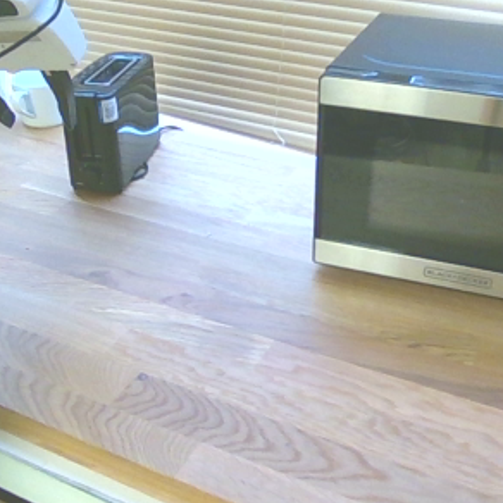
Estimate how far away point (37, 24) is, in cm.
67.7
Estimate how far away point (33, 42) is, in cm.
70.6
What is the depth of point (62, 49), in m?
0.701
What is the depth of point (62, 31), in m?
0.693
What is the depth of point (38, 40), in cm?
70.3
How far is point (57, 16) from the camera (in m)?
0.688
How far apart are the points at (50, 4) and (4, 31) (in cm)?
6.3
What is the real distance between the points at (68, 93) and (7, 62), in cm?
7.3
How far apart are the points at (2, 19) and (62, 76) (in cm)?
10.0
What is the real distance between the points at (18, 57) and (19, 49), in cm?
1.3
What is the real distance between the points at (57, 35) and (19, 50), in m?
0.060
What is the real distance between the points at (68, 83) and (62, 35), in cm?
9.4
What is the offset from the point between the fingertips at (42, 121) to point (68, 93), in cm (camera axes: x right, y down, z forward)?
4.7, -2.5, -4.8
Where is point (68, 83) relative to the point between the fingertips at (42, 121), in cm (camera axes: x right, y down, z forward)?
4.8, -3.5, -5.2
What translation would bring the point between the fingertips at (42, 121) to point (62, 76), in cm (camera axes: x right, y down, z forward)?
4.7, -4.0, -6.8
